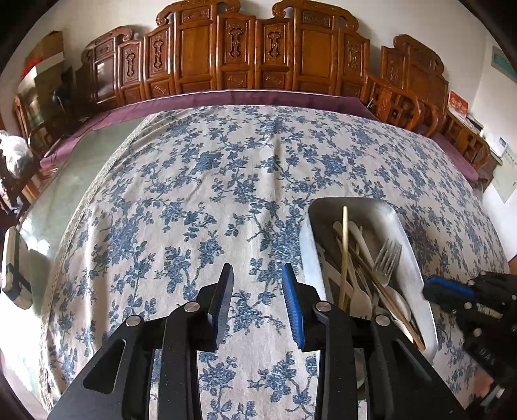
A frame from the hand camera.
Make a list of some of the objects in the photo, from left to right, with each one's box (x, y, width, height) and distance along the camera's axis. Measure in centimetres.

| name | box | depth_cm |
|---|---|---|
| floral tablecloth | [40, 106, 468, 314] | 28.5 |
| metal tray | [299, 197, 139, 165] | 22.7 |
| wooden chopstick | [338, 206, 10, 103] | 17.2 |
| wooden chopstick | [348, 247, 78, 104] | 16.1 |
| metal fork | [373, 240, 29, 47] | 19.3 |
| metal spoon | [385, 286, 27, 35] | 16.4 |

